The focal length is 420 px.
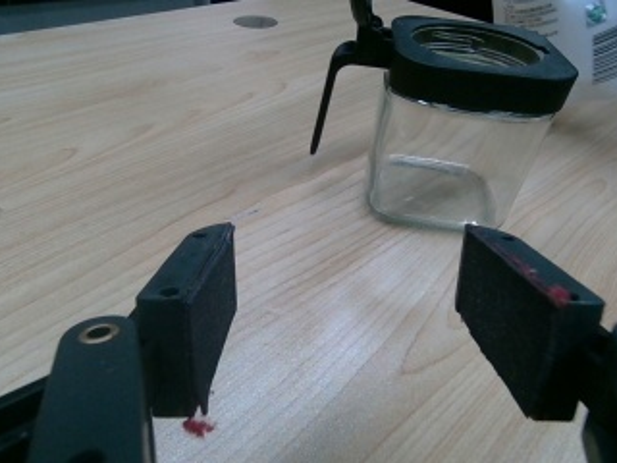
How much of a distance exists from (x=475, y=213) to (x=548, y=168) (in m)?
0.105

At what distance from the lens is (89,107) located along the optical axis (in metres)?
0.286

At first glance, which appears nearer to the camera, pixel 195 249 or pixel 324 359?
pixel 195 249

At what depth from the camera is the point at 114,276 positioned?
0.575ft

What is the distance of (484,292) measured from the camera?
0.295 feet

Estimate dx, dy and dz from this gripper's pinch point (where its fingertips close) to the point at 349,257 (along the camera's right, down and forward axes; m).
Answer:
(0.009, 0.006, 0.082)

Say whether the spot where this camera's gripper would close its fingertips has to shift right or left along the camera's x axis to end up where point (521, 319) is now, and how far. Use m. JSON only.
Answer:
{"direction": "right", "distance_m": 0.030}

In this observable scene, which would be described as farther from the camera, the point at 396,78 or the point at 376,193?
the point at 376,193

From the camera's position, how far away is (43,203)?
0.679 feet

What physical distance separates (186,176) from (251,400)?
137 millimetres

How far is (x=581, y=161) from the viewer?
278 mm

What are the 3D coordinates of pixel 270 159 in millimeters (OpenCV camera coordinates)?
(-23, -44, 252)

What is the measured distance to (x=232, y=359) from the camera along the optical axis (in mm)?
150

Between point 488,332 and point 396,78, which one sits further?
point 396,78

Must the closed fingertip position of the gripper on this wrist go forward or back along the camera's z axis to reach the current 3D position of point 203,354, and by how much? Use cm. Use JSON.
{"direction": "back", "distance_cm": 3.7}

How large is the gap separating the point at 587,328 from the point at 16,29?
1.682m

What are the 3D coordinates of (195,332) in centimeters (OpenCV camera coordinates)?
(-1.9, 1.7, 7.1)

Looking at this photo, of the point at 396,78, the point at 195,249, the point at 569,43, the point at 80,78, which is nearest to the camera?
the point at 195,249

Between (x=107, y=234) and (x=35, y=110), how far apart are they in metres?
0.148

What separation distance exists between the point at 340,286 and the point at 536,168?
170mm

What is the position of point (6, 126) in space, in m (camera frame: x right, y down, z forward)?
(-0.190, -0.066, 0.259)

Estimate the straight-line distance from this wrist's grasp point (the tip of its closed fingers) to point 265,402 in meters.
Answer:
0.062

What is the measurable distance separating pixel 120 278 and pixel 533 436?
16.5 centimetres

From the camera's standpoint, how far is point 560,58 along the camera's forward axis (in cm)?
17.3

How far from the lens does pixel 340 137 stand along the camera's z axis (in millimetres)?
279

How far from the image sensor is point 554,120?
0.323m

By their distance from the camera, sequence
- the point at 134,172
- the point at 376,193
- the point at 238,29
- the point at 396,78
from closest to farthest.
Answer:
the point at 396,78 < the point at 376,193 < the point at 134,172 < the point at 238,29
